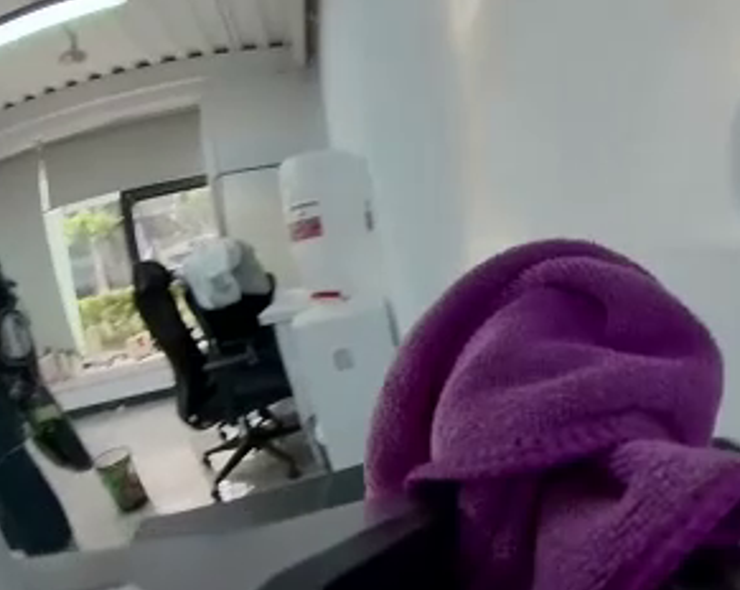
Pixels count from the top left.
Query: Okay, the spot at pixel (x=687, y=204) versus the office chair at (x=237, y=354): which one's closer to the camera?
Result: the spot at pixel (x=687, y=204)
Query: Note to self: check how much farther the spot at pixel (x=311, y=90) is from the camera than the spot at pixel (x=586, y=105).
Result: 3.54 m
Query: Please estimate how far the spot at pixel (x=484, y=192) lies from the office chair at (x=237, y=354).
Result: 2.25 m
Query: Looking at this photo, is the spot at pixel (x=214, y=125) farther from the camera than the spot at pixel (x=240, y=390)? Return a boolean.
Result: true
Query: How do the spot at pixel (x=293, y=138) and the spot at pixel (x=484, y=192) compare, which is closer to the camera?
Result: the spot at pixel (x=484, y=192)
